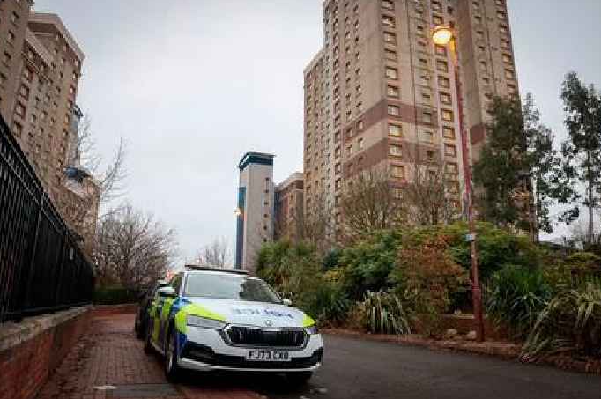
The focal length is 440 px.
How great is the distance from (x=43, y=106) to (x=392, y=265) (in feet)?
175

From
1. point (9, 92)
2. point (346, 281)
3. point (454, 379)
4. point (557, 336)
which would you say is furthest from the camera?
point (9, 92)

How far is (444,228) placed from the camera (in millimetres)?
15854

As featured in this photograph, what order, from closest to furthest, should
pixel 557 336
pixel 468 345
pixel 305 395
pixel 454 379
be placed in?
pixel 305 395 → pixel 454 379 → pixel 557 336 → pixel 468 345

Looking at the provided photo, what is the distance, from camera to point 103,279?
31.9 m

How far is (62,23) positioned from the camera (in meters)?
58.5

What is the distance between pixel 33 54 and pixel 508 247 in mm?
54694

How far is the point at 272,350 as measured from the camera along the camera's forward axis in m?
5.29

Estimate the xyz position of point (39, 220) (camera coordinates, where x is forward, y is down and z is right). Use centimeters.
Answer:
(472, 23, -281)

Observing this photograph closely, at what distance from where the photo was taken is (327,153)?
2697 inches

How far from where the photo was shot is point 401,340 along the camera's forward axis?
11432 mm

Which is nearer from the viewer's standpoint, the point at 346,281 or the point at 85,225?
the point at 346,281

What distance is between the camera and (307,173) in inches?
2995

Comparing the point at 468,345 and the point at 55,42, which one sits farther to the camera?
the point at 55,42

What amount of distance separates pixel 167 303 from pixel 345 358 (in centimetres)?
377

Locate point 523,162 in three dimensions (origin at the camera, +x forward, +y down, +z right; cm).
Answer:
(3275, -276, 1670)

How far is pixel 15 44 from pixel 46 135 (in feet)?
39.1

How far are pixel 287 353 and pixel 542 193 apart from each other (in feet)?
104

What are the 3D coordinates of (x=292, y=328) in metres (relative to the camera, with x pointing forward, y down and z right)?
(5.53, 1.62, -0.11)

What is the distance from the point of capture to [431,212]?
83.0 ft

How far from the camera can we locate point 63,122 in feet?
197

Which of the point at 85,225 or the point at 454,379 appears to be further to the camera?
the point at 85,225

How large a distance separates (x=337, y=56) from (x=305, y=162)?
64.0 ft
